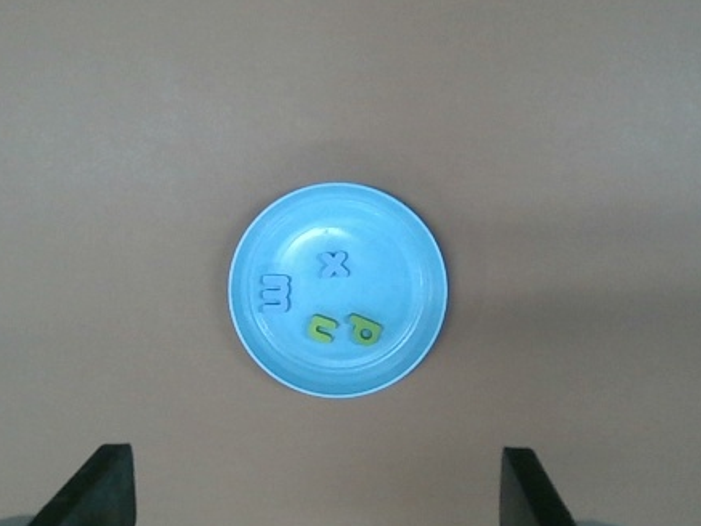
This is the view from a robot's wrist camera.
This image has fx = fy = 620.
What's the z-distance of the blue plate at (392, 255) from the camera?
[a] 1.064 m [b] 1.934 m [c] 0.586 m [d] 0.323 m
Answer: [c]
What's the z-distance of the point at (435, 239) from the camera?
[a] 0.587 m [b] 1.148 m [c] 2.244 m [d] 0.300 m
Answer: [a]
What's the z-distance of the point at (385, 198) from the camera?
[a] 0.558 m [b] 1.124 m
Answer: [a]
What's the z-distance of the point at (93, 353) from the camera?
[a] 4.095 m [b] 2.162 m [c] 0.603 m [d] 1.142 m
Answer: [c]
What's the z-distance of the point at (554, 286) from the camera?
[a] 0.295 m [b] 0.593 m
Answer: [b]
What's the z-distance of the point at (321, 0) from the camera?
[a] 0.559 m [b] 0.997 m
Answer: [a]
